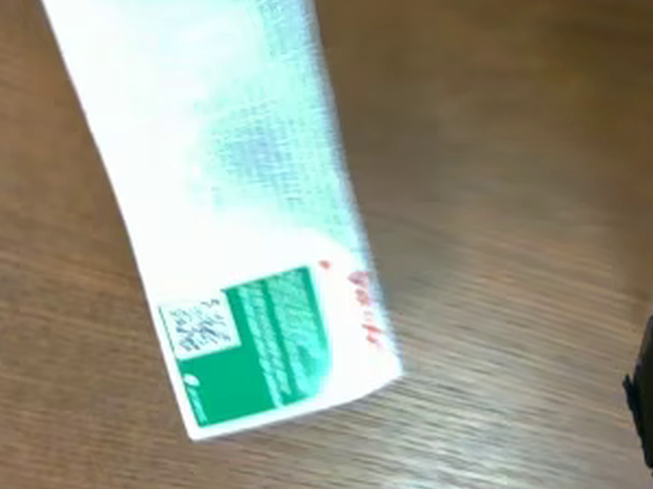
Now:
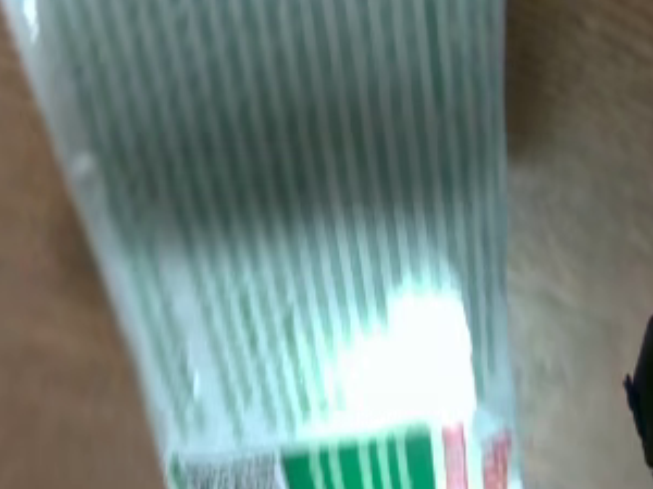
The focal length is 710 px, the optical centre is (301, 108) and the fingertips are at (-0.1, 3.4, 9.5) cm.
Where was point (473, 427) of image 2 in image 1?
[340, 263]
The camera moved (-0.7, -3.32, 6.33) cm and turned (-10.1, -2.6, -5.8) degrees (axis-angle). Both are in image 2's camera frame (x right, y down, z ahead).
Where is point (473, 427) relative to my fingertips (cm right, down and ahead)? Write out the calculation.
Same point in image 1: (340, 263)
Lens distortion: small
With the camera's turn undone = (340, 263) rotated by (10.1, 2.6, 5.8) degrees = (362, 141)
Parallax in y = 141 − 427 = -286 px
Pixels from centre = 141 − 108 = 33 px
Depth = (focal length × move down − pixels from centre × move ahead) / parallax = (710 × (-3.32) − 33 × 6.33) / (-286) = (-2357.2 − 208.89) / (-286) = -2566.09 / (-286) = 9.0 cm
Right of the camera = (x − centre x) × depth / focal length = (473 − 301) × 9.0 / 710 = 2.2 cm
Down from the camera = (y − centre y) × depth / focal length = (427 − 108) × 9.0 / 710 = 4.0 cm
From the fingertips = (right, down, depth) − fingertips = (2.2, 4.0, 9.0) − (-0.1, 3.4, 9.5) = (2.3, 0.6, -0.5) cm
Is that point where the fingertips would close? maybe
